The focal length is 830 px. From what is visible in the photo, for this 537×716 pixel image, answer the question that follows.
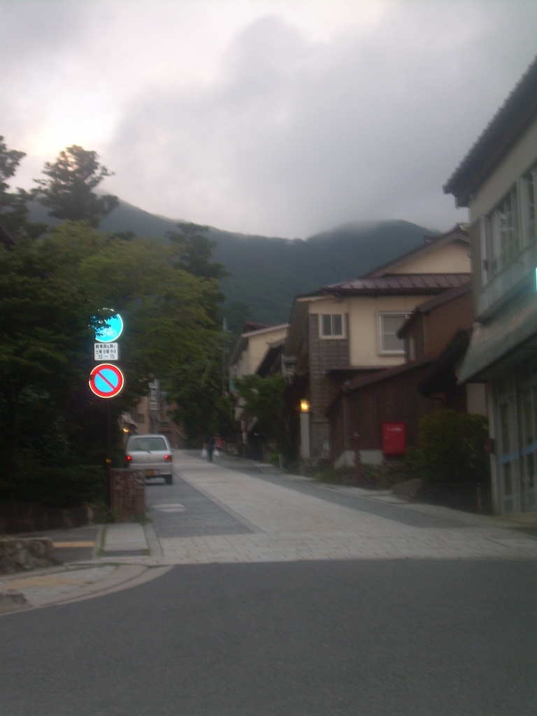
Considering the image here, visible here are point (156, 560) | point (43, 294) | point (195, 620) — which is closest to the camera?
point (195, 620)

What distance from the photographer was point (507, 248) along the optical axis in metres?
16.8

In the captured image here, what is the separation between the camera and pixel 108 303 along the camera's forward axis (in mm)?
17688

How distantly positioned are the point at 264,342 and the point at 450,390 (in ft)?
137

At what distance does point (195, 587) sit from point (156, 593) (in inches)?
18.3

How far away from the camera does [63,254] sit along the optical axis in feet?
77.2

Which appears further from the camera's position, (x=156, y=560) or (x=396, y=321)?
(x=396, y=321)

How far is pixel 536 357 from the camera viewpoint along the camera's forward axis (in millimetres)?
15609

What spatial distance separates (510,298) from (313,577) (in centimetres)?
820

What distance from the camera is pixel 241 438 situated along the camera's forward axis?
71062 mm

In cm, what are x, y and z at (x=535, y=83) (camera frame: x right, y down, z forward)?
(459, -471, 1427)

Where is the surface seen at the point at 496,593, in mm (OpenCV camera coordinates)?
(2302, 2372, 8383)

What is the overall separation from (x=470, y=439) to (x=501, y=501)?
2085 millimetres

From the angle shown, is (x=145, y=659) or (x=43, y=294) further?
(x=43, y=294)

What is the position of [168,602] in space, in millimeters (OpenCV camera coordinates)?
(-996, 2425, 8250)

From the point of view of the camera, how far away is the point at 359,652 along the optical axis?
6.23m

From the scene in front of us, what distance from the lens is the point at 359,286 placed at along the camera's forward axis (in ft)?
122

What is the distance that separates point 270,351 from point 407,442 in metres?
26.7

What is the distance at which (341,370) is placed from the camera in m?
37.6

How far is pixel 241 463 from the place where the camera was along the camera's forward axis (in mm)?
53750

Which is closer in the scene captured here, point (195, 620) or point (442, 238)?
point (195, 620)

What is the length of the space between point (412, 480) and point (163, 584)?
13008 millimetres

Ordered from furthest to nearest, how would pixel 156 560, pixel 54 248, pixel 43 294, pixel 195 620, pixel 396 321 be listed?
pixel 396 321
pixel 54 248
pixel 43 294
pixel 156 560
pixel 195 620
